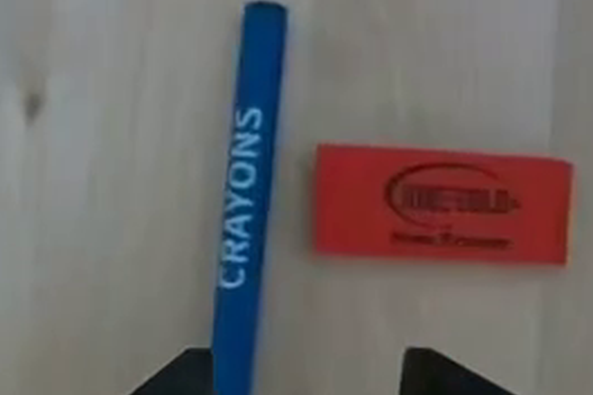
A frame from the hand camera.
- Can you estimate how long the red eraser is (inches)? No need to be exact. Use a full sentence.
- Lengthwise, the red eraser comes in at around 2 inches.
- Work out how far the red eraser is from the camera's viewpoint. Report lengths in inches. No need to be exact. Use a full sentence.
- The distance from the camera to the red eraser is 5 inches.
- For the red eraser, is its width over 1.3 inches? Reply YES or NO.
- NO.
